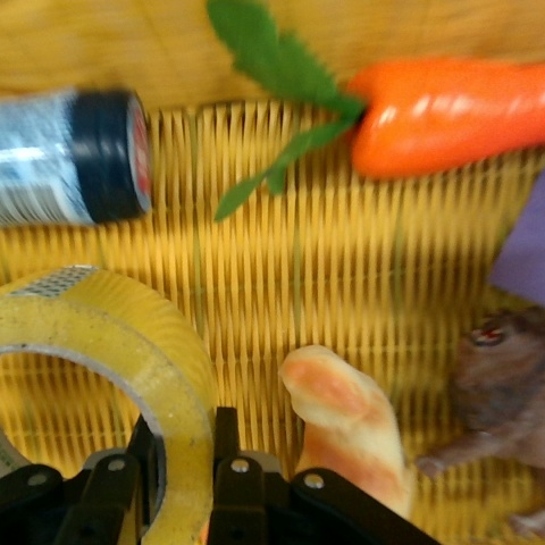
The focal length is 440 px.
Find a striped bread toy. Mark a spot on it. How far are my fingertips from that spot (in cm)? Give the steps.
Where the fingertips would meet: at (191, 434), depth ≈ 16.4 cm
Striped bread toy: at (343, 421), depth ≈ 17.6 cm
Ahead = object depth - fingertip depth = 17.6 - 16.4 = 1.2 cm
Right of the fingertips ≈ 6.0 cm
Down from the fingertips ≈ 0.0 cm
Distance = sqrt(ahead^2 + right^2 + down^2) = sqrt(1.2^2 + 6.0^2 + 0.0^2) = 6.1 cm
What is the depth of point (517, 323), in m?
0.17
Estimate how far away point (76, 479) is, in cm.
12.1
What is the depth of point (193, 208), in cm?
18.9
